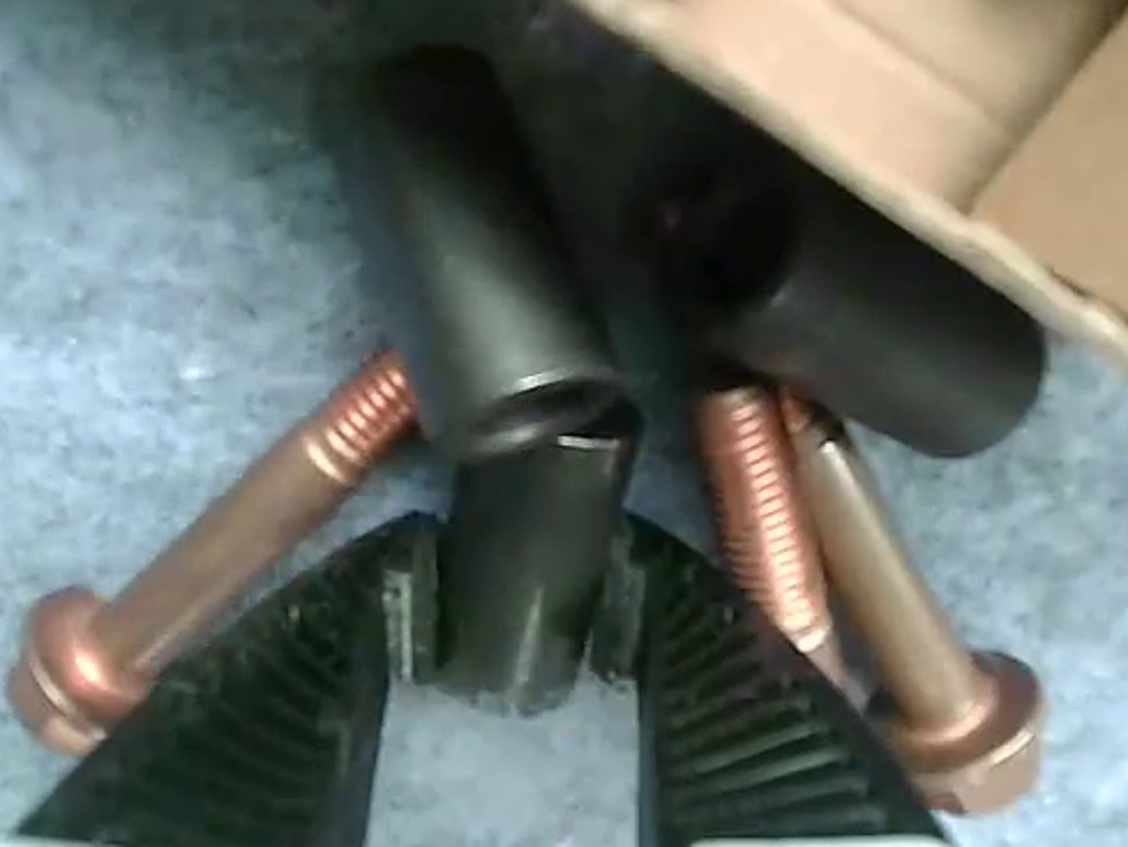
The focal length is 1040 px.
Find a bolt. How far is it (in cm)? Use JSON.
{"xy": [958, 711], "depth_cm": 10.9}
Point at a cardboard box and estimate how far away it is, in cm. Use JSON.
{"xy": [886, 15], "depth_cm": 9.2}
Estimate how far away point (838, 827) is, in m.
0.08
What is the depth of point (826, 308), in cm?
8.6
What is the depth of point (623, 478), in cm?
10.1
